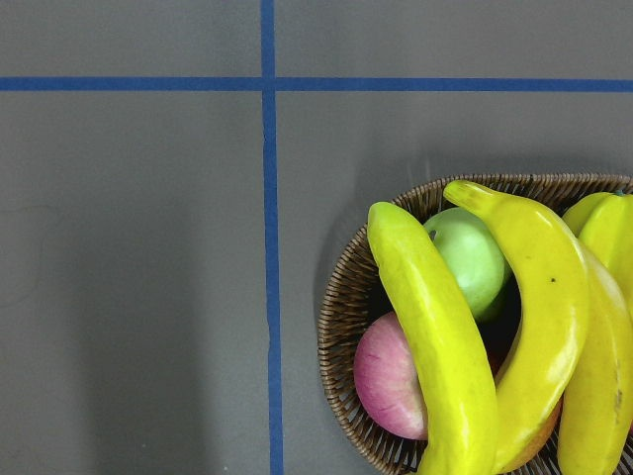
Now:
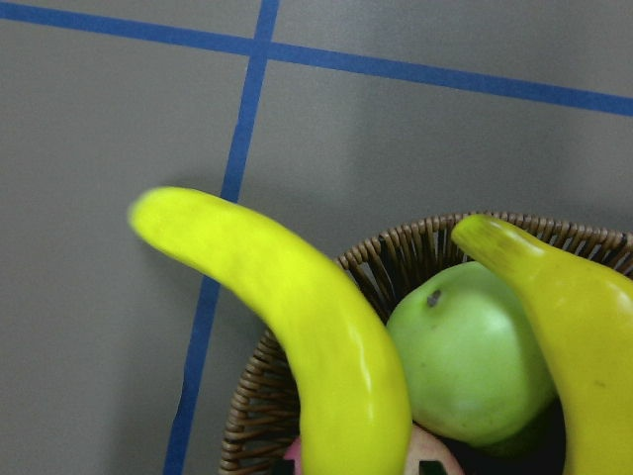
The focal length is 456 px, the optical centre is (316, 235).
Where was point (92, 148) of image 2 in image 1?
[159, 179]
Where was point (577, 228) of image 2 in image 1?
[504, 176]
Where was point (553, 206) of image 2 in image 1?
[485, 160]
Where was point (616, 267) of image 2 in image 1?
[528, 196]
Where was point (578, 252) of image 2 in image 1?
[506, 191]
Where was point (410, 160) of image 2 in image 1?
[389, 146]
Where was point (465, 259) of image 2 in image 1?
[440, 207]
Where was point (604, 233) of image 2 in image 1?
[520, 176]
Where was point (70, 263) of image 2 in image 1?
[165, 266]
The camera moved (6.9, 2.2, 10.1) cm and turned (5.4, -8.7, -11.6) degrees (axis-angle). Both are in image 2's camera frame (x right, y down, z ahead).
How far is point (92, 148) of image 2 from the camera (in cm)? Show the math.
In image 1: (159, 179)
Lens distortion: small
Corrected for the turn = (159, 179) rotated by (-5.4, 8.7, 11.6) degrees = (243, 201)
Disparity in x = 243 - 92 = 151 px
Pixels from centre = 243 - 316 = -73 px
Depth = (focal length · move right - pixels from centre · move ahead) / disparity = (456 · 6.9 - (-73) · 10.1) / 151 = (3146.4 - (-737.3)) / 151 = 3883.7 / 151 = 25.7 cm
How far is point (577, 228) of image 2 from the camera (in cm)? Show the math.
In image 1: (504, 176)
Lens distortion: small
Corrected for the turn = (504, 176) rotated by (-5.4, 8.7, 11.6) degrees = (594, 265)
Disparity in y = 265 - 228 = 37 px
Pixels from centre = 265 - 235 = 30 px
Depth = (focal length · move down - pixels from centre · move ahead) / disparity = (456 · 2.2 - 30 · 10.1) / 37 = (1003.2 - 303) / 37 = 700.2 / 37 = 18.9 cm
